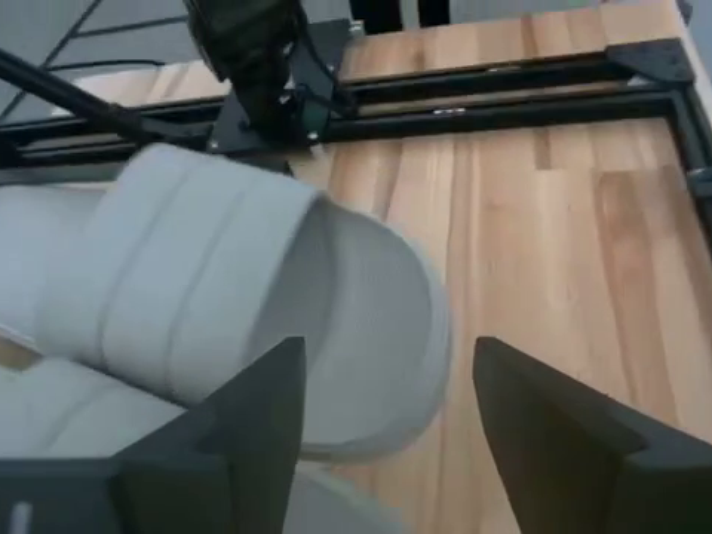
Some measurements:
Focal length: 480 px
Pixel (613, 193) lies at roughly 38 cm from the camera.
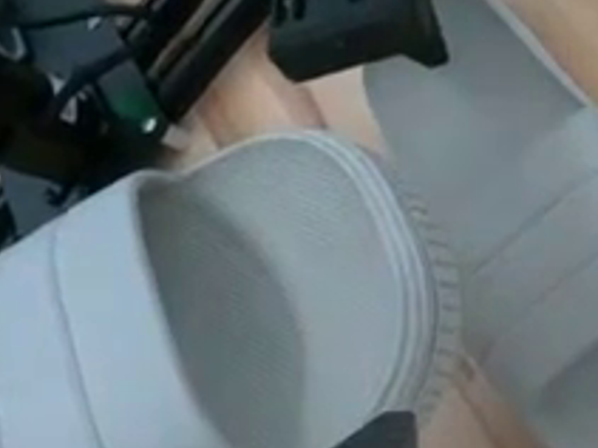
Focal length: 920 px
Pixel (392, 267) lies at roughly 21 cm from the camera.
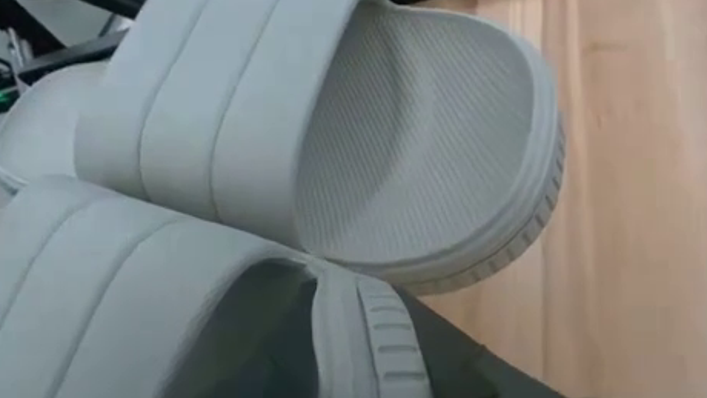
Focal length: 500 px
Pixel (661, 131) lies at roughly 30 cm from the camera.
